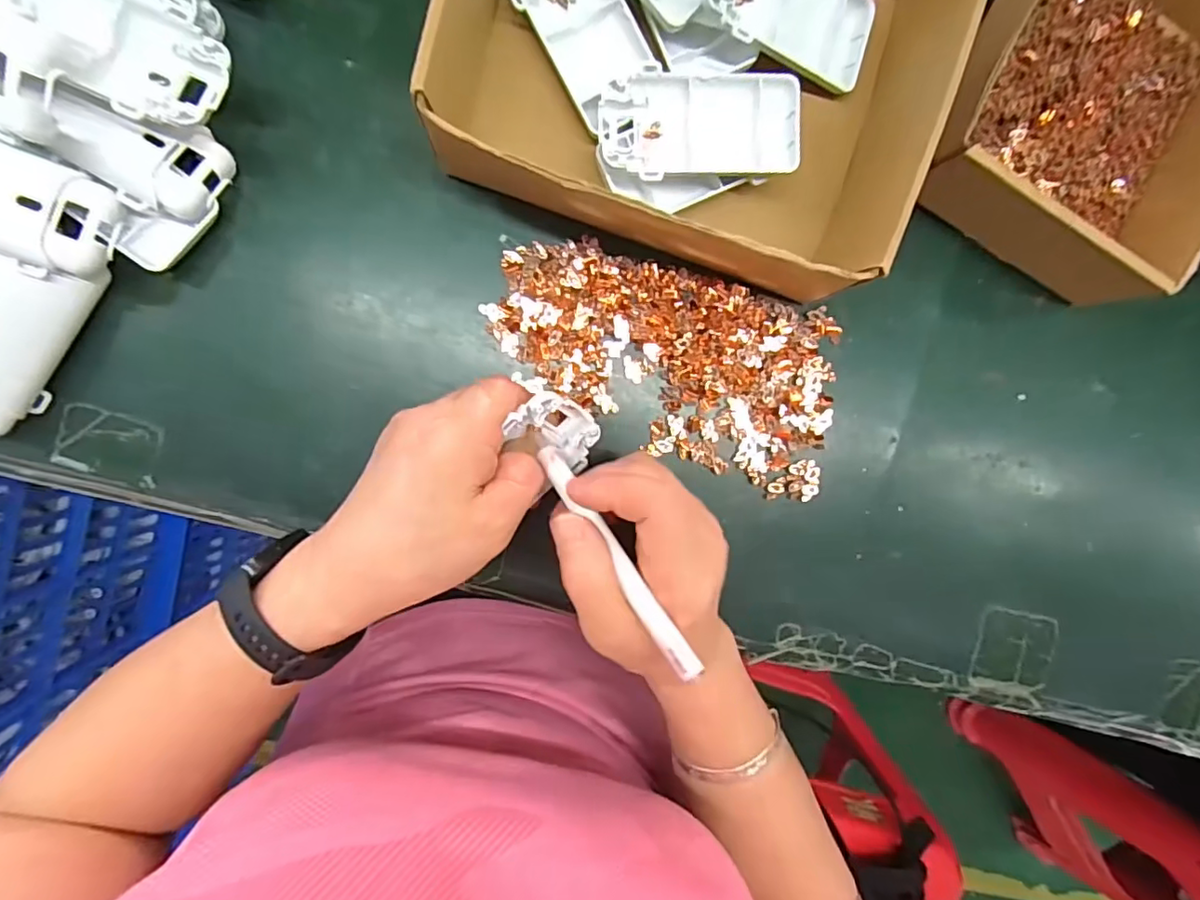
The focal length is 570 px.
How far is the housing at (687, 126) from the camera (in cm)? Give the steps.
Edges: (597, 126), (799, 126)
Physical size across the view ≈ 9.6 cm
Apparent size = 799 − 597 = 202 px
Distance = focal length × physical size / apparent size = 570 × 9.6 / 202 = 27.1 cm
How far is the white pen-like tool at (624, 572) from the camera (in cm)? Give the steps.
Edges: (540, 449), (695, 677)
Physical size across the view ≈ 11.5 cm
Apparent size = √((695 − 540)² + (677 − 449)²) = 276 px
Distance = focal length × physical size / apparent size = 570 × 11.5 / 276 = 23.8 cm
